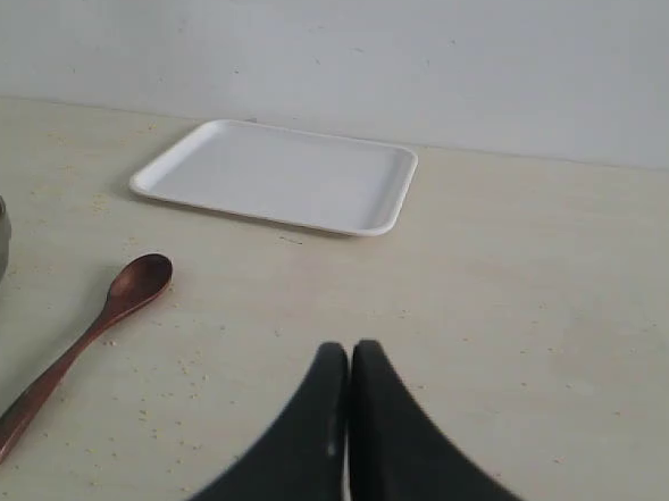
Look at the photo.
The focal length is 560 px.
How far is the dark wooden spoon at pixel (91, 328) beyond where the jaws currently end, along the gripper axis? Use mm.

Approx. 227 mm.

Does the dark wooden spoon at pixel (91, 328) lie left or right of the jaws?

I'm going with left.

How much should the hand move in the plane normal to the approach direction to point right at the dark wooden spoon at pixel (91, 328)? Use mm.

Shift 171 mm left and 118 mm down.

